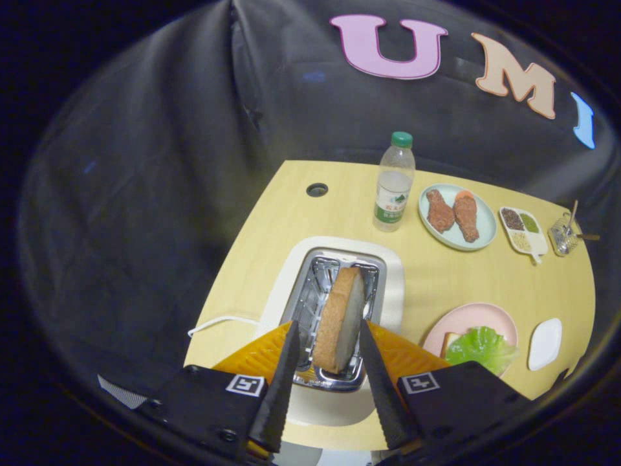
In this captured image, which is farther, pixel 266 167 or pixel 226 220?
pixel 266 167

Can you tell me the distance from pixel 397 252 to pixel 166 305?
0.65 meters

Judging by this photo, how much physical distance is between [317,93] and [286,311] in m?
0.67

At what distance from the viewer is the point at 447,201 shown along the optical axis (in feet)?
1.48

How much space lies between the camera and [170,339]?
1.630 feet

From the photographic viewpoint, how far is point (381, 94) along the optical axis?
47.5cm

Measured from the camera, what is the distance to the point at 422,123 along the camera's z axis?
1.676 ft

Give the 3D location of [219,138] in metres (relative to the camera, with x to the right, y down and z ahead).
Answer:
(-0.286, -0.329, 0.547)

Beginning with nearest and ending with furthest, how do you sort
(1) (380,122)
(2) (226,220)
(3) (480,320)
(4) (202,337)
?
1. (3) (480,320)
2. (4) (202,337)
3. (1) (380,122)
4. (2) (226,220)

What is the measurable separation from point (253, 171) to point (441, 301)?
2.381ft

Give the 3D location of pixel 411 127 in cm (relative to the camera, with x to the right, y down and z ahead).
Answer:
(30.6, -39.1, 54.0)

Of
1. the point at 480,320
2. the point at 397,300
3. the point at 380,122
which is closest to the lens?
the point at 397,300

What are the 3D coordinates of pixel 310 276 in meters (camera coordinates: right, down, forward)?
(0.000, 0.051, 0.217)

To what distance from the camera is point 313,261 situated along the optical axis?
222mm

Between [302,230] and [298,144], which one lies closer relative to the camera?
[302,230]

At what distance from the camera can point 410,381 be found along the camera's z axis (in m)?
0.05

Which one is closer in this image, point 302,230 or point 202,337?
point 202,337

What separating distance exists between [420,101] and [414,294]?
608mm

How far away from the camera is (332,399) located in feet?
0.38

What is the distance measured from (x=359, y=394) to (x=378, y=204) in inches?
13.96

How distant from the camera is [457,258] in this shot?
0.36 m

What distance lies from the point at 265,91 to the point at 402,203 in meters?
0.59

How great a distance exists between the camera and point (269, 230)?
486mm
